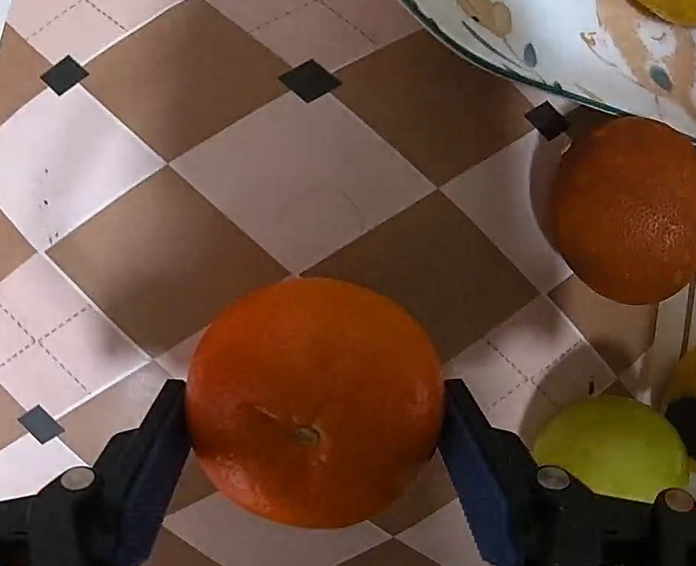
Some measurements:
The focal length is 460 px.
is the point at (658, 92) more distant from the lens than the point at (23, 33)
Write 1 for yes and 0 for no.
1
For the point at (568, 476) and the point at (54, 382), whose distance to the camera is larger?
point at (54, 382)
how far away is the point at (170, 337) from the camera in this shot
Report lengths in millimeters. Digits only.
133
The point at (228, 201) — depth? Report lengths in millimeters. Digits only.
132
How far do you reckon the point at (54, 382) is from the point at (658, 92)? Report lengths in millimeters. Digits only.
244
